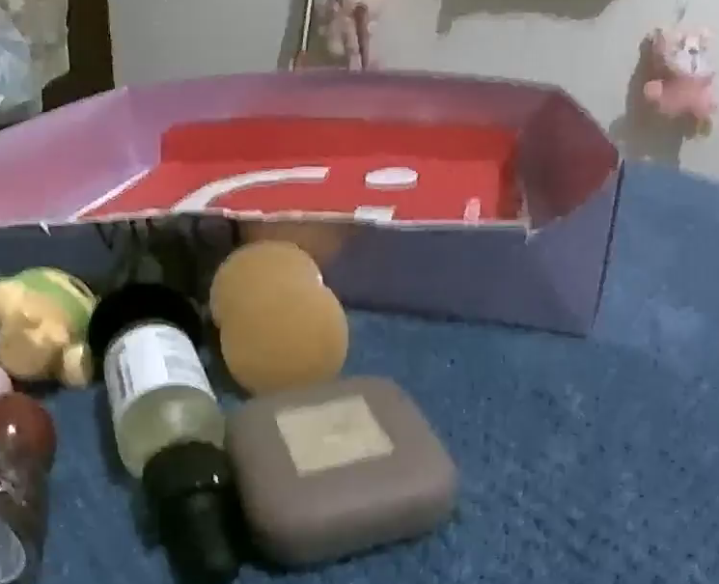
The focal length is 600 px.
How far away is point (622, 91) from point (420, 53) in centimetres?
47.6

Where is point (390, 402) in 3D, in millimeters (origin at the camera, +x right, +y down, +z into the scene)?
(8, 28, 146)

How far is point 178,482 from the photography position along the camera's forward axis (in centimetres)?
12.1

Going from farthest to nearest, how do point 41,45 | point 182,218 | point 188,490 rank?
point 41,45 > point 182,218 > point 188,490

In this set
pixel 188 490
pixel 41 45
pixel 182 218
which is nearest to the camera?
pixel 188 490

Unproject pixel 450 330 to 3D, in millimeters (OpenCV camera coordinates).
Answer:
(33, 14, 216)

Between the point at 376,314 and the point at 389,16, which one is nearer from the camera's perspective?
the point at 376,314

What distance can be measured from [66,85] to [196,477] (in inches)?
59.31

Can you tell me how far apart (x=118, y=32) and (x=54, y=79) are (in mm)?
310

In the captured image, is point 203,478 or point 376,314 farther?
point 376,314

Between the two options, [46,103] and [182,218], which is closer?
[182,218]

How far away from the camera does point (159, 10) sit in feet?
4.72

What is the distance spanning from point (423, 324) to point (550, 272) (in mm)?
51

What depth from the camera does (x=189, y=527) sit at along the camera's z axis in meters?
0.12

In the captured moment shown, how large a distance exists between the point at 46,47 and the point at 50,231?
129.1cm

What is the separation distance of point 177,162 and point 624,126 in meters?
1.19

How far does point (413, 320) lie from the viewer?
0.22 meters

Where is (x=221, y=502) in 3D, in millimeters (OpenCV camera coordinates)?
(-31, 46, 123)

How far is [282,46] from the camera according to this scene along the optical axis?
1.43 metres

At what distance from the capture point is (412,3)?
1301 mm

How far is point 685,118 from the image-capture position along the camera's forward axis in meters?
1.16

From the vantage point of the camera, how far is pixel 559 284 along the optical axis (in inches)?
8.01

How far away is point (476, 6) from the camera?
4.159 feet
